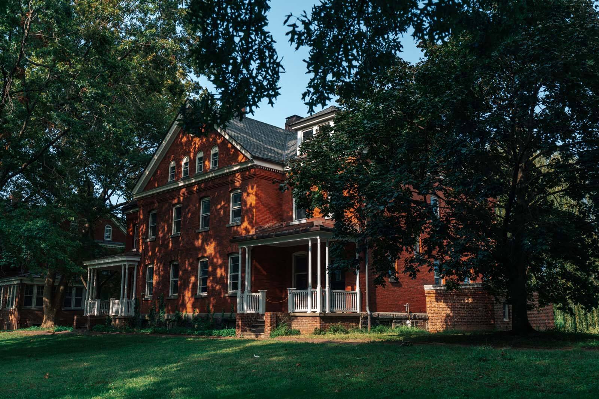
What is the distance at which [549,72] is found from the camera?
501 inches

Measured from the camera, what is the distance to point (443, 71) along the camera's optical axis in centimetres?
1469

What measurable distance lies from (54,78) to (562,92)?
15838mm

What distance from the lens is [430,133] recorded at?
15836 millimetres

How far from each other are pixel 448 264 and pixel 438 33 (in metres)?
6.85

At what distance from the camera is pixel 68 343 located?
22.1m

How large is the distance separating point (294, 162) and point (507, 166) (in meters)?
7.06

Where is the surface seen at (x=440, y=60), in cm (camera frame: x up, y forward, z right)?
(387, 1491, 393)

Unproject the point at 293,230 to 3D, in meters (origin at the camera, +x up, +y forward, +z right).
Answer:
(-1.25, 21.84, -0.24)

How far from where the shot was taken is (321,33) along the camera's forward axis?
990cm

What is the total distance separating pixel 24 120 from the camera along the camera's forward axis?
19.5m

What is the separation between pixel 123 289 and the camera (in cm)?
3141

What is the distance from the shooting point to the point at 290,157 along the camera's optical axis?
2706 cm

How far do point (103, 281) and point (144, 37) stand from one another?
2191 centimetres

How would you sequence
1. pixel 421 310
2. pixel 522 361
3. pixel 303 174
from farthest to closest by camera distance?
pixel 421 310, pixel 303 174, pixel 522 361

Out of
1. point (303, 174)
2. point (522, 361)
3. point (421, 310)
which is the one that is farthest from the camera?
point (421, 310)

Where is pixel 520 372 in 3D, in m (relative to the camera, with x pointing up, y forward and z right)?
(-3.13, 9.67, 3.99)

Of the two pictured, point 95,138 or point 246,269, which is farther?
point 246,269

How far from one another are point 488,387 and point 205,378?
5442 mm

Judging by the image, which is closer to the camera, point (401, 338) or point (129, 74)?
point (401, 338)

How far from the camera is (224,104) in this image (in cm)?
966

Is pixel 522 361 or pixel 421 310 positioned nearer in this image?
pixel 522 361

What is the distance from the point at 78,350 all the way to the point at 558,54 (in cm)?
1749
